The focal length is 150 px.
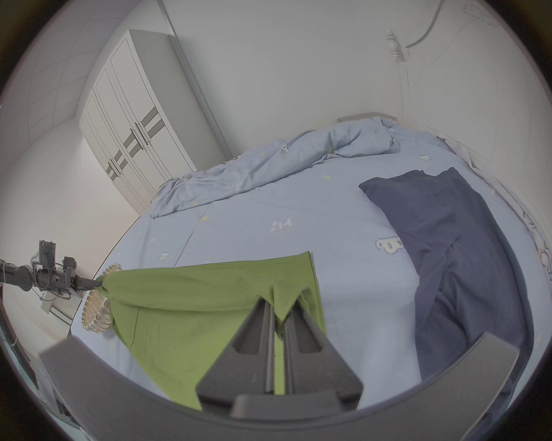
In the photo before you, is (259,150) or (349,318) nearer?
(349,318)

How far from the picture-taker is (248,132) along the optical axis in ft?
4.340

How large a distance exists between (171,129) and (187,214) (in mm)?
848

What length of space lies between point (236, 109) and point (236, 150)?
1.399 ft

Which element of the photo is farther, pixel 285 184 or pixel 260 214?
pixel 285 184

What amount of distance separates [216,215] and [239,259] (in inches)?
9.64

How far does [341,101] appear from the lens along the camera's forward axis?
3.286 ft

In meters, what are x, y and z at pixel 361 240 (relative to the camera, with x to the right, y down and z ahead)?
(0.154, 0.036, 0.243)

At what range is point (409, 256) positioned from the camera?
7.33 inches

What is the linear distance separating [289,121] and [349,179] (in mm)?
1135

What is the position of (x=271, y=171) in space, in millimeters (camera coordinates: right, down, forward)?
(-16, -177, 523)

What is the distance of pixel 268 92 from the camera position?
1044 millimetres

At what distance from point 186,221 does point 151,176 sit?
48.06 inches

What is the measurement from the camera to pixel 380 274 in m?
0.190

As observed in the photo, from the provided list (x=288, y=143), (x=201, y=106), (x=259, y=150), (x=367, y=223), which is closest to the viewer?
(x=367, y=223)

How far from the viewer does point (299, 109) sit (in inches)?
43.80

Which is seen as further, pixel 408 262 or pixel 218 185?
pixel 218 185

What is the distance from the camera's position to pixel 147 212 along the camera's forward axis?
0.943 m

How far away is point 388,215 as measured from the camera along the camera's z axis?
0.244 metres

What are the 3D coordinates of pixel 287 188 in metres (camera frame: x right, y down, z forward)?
(0.036, -0.099, 0.457)

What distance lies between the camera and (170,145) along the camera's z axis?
0.979 meters

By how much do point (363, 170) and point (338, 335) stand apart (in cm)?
42.8

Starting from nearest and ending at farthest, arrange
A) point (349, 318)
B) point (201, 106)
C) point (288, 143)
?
point (349, 318) → point (288, 143) → point (201, 106)
